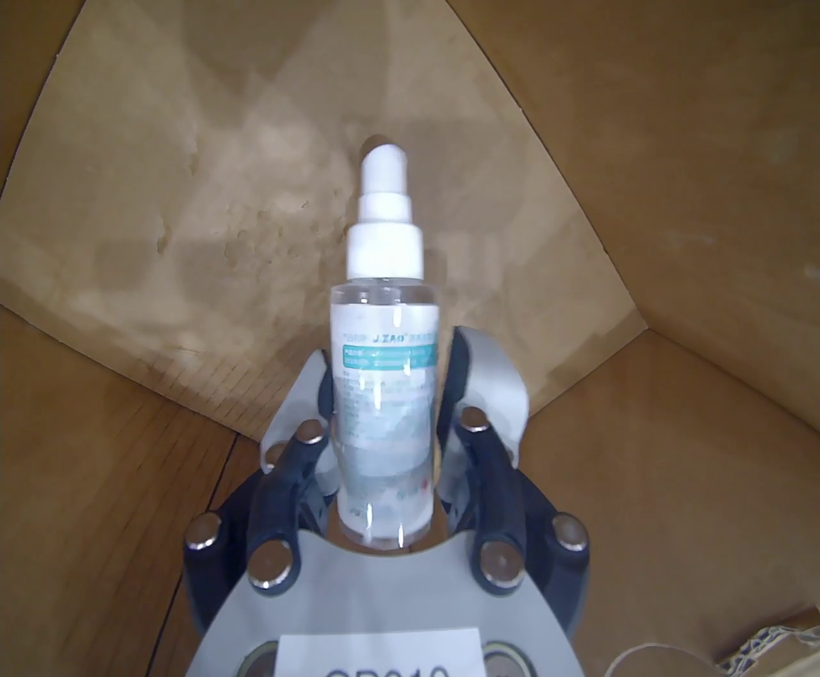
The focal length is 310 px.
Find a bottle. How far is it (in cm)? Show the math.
Location: (385, 311)
Opposite edges: (384, 145), (384, 549)
Size in pixels = 549 - 145 = 404 px
Real size ≈ 14.2 cm
Depth = focal length · real size / size in pixels = 310 · 14.2 / 404 = 10.9 cm
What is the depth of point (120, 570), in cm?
10.6
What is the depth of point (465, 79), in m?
0.12
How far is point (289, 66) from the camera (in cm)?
10.8
